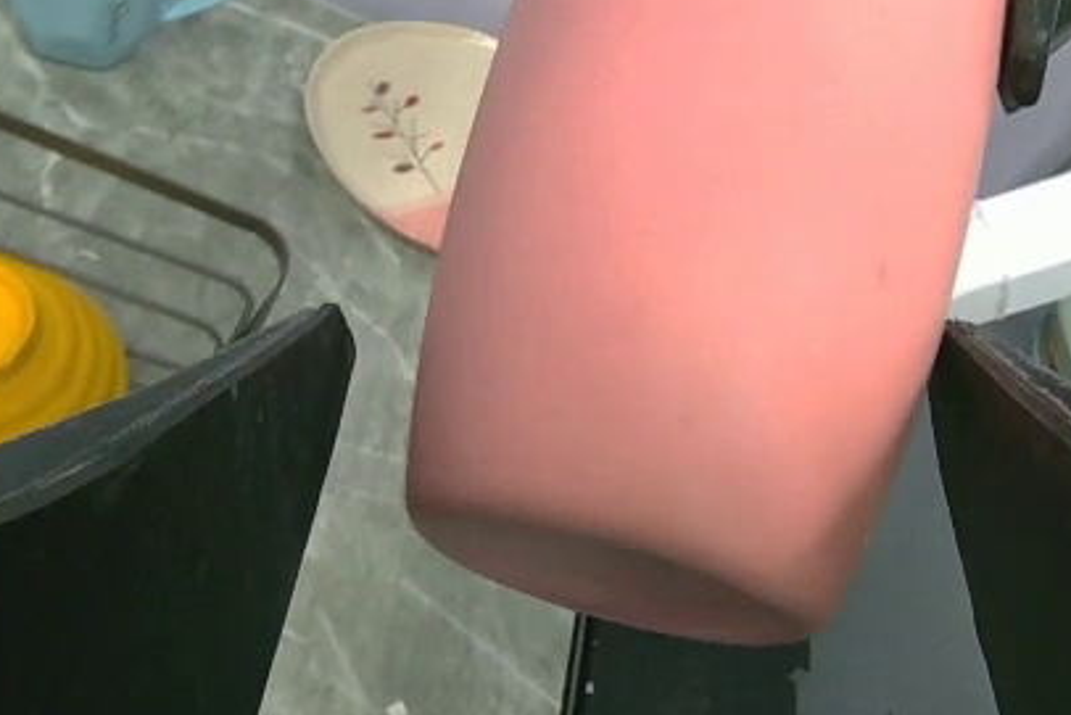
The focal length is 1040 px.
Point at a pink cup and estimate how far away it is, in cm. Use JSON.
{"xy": [710, 209], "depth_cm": 11.6}
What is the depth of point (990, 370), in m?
0.121
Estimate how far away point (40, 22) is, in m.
0.541
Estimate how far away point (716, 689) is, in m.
0.511
